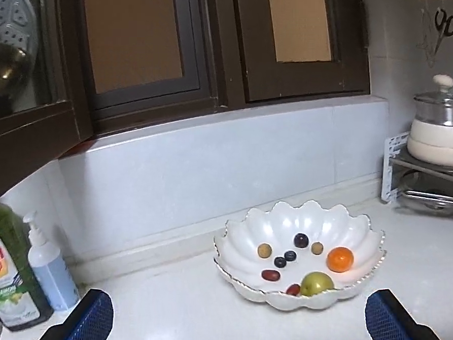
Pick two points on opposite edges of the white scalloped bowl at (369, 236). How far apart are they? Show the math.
Actual size ≈ 27.1 cm
Opposite edges: (213, 258), (384, 253)
Size in pixels = √((384 − 213)² + (258 − 253)²) = 171 px
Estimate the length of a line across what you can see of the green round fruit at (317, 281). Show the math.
Actual size ≈ 4.4 cm
Opposite edges: (300, 287), (330, 278)
Size in pixels = √((330 − 300)² + (287 − 278)²) = 31 px
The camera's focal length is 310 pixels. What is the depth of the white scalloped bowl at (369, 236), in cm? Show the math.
Depth = focal length × actual size / size in pixels = 310 × 27.1 / 171 = 49.1 cm
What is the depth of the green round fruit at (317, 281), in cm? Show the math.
Depth = focal length × actual size / size in pixels = 310 × 4.4 / 31 = 44.0 cm
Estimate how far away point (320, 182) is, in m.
0.694
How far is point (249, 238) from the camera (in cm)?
58.7
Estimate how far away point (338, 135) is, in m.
0.670
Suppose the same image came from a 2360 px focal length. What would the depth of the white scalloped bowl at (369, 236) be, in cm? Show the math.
Depth = focal length × actual size / size in pixels = 2360 × 27.1 / 171 = 374.0 cm
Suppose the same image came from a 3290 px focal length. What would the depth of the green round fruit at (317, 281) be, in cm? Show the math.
Depth = focal length × actual size / size in pixels = 3290 × 4.4 / 31 = 467.0 cm
